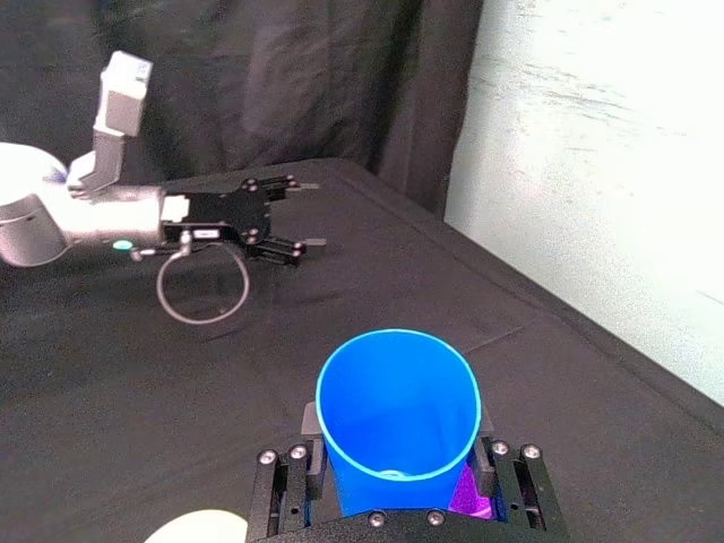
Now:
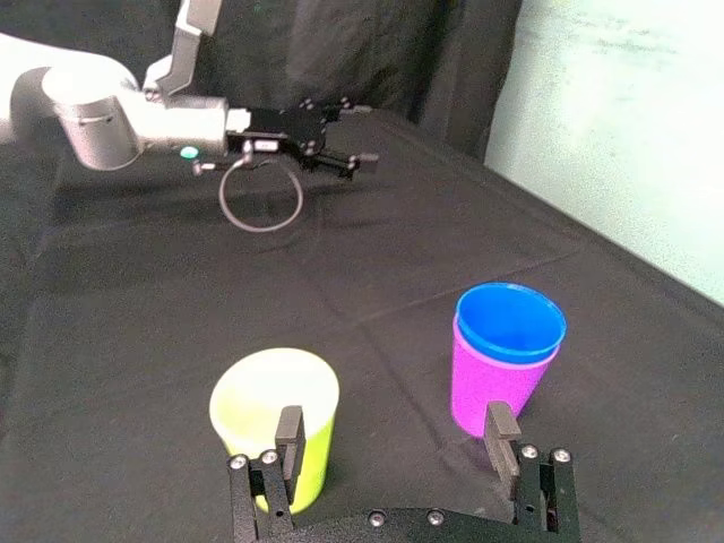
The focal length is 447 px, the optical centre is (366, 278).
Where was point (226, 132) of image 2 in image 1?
[162, 223]
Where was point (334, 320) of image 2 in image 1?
[283, 424]
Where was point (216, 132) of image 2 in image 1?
[151, 223]
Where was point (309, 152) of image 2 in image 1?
[251, 240]
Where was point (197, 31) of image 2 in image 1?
[119, 133]
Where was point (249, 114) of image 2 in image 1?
[187, 202]
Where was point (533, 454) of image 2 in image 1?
on the gripper
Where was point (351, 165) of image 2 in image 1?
[296, 253]
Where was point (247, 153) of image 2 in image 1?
[185, 244]
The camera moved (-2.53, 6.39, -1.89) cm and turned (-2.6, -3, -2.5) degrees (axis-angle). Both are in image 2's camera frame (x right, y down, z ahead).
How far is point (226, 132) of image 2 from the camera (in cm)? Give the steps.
In image 1: (162, 223)
Lens distortion: small
With the camera's turn undone = (162, 223) rotated by (2.6, 3, 2.5) degrees = (191, 195)
Disparity in y = 195 - 132 = 63 px
Pixels from centre = 195 - 278 = -83 px
Depth = (focal length * move down - pixels from centre * move ahead) / disparity = (447 * 6.39 - (-83) * (-1.89)) / 63 = (2856.33 - 156.87) / 63 = 2699.46 / 63 = 42.8 cm
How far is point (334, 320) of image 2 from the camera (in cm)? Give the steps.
In image 1: (283, 424)
Lens distortion: small
With the camera's turn undone = (283, 424) rotated by (2.6, 3, 2.5) degrees = (302, 398)
Disparity in y = 398 - 320 = 78 px
Pixels from centre = 398 - 278 = 120 px
Depth = (focal length * move down - pixels from centre * move ahead) / disparity = (447 * 6.39 - 120 * (-1.89)) / 78 = (2856.33 - (-226.8)) / 78 = 3083.13 / 78 = 39.5 cm
